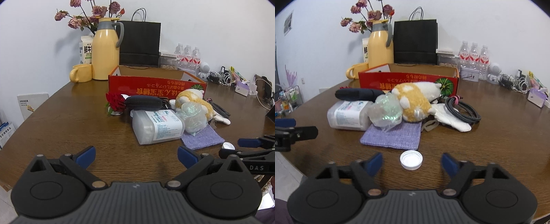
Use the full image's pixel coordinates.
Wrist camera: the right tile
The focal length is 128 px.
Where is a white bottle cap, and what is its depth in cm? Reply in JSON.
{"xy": [411, 159], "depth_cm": 16.7}
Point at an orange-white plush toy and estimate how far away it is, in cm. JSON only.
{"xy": [412, 102], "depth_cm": 21.9}
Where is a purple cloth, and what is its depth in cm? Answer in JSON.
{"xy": [393, 136], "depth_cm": 21.3}
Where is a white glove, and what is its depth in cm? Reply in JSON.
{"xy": [450, 117], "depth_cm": 24.4}
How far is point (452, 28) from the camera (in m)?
0.589
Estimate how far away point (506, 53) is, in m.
0.554
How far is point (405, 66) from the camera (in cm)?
55.2
